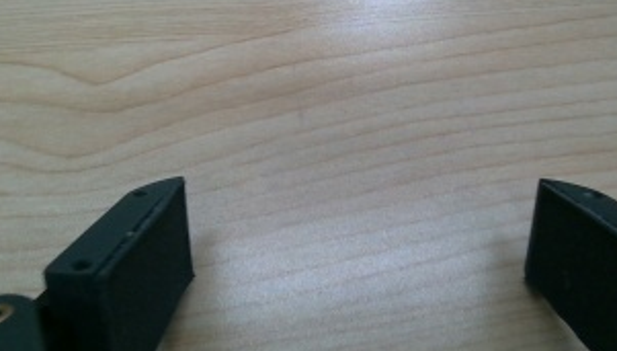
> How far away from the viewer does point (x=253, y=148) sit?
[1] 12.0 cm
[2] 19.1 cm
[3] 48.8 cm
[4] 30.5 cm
1
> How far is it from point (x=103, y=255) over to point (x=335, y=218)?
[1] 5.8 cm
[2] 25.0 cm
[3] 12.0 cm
1
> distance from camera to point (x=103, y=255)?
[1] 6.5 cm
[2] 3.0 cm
1
